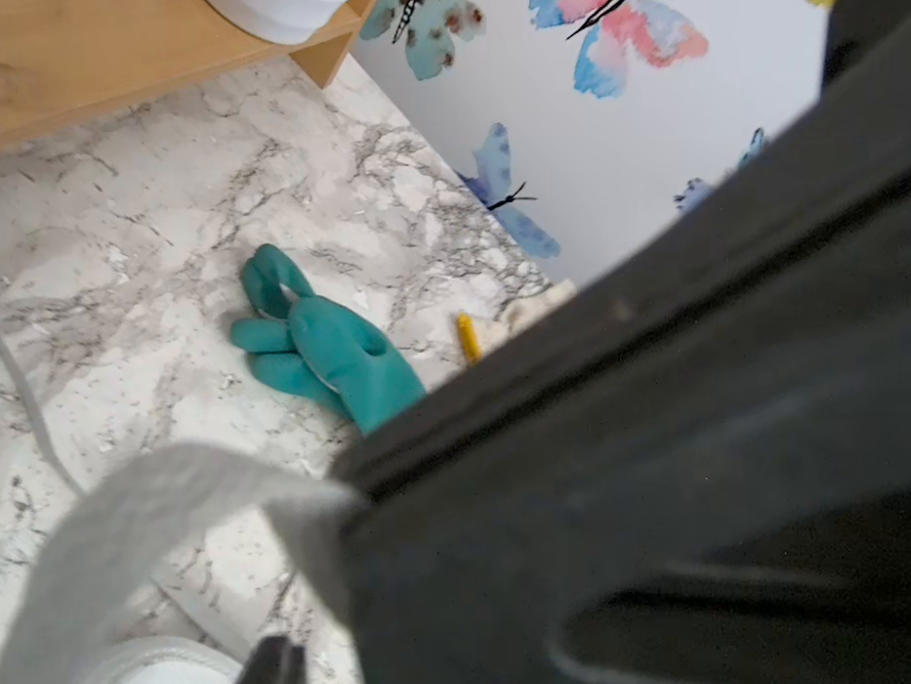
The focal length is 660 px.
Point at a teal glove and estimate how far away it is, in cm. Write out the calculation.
Location: (323, 355)
Edges: (284, 391), (350, 310)
Apparent size = √((350 - 284)² + (391 - 310)²) = 104 px
Actual size ≈ 5.7 cm
Depth = focal length · actual size / apparent size = 660 · 5.7 / 104 = 36.2 cm
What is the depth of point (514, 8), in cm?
60.3
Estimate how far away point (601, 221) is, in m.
0.640
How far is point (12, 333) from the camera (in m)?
0.313
